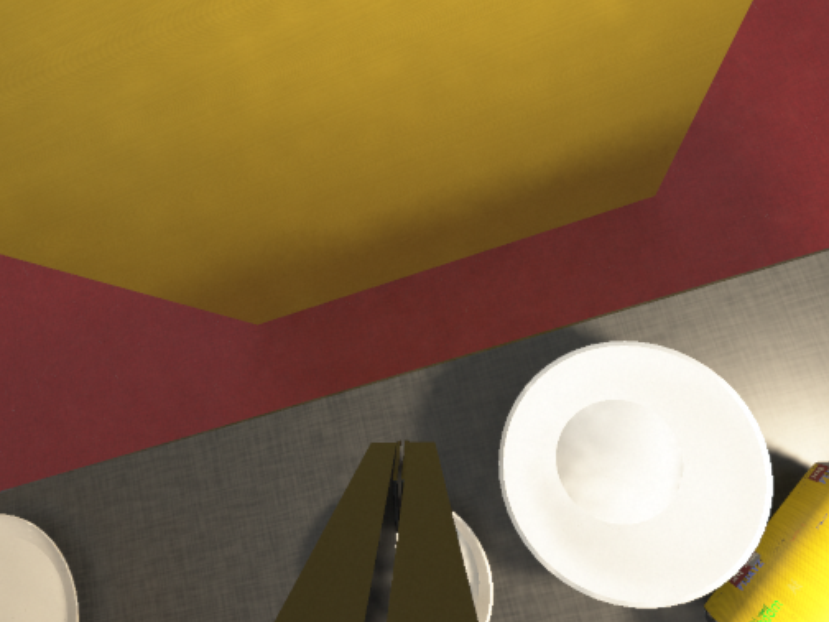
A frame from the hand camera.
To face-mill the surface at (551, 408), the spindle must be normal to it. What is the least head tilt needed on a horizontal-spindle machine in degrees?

36

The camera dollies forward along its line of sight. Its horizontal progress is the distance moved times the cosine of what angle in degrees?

73

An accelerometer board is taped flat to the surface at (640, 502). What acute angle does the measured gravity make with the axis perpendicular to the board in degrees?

0

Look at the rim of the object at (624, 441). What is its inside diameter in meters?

0.135

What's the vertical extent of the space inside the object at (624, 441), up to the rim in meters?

0.049

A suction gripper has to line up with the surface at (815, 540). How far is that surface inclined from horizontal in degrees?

49

